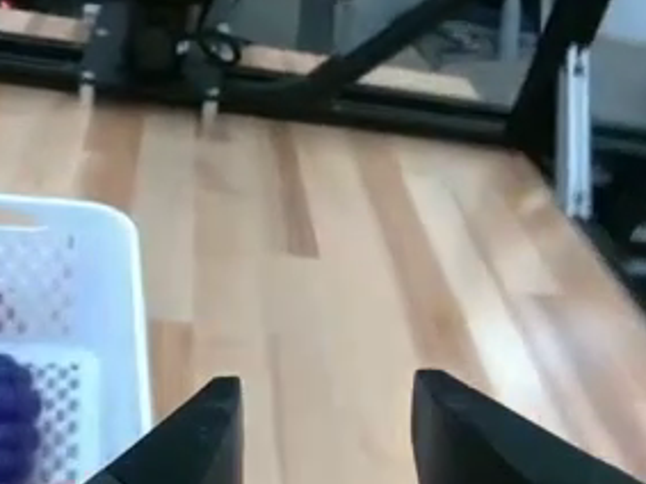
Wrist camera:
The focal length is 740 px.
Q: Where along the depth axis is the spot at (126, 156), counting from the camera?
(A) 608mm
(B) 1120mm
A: A
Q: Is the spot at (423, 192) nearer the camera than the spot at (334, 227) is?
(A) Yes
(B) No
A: B
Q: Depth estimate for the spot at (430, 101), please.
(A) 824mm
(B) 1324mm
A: A
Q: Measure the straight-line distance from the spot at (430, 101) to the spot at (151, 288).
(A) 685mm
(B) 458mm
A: B
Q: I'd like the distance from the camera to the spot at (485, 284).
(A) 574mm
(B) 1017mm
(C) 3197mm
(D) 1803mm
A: A
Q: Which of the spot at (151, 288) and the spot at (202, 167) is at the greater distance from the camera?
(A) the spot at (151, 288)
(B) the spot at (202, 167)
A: B
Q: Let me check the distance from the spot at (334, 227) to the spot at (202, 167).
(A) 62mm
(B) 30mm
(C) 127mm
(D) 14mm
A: C
